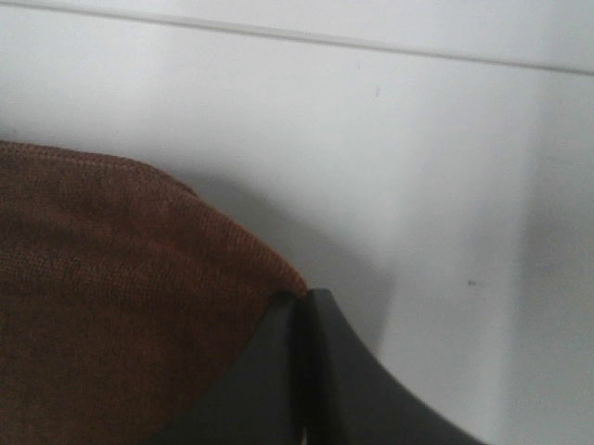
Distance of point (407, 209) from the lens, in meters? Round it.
0.18 m
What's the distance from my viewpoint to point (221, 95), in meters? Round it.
0.20 m
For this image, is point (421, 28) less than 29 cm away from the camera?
yep
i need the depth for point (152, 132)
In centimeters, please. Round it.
21 cm
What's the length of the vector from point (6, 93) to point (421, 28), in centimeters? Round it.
19 cm
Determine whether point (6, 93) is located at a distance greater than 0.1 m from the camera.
yep
